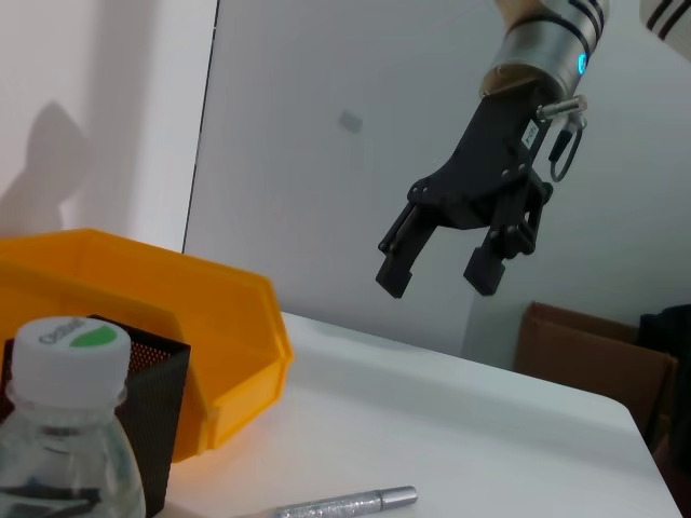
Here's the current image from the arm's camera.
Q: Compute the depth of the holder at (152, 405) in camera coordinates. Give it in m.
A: 0.364 m.
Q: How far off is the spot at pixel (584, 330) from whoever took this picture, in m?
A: 2.500 m.
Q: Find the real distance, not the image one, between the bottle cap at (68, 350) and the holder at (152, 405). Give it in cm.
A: 19.2 cm.
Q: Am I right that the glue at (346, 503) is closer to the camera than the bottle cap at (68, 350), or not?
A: No.
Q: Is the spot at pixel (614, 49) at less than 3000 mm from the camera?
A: Yes.
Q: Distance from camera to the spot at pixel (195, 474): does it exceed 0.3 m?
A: Yes.
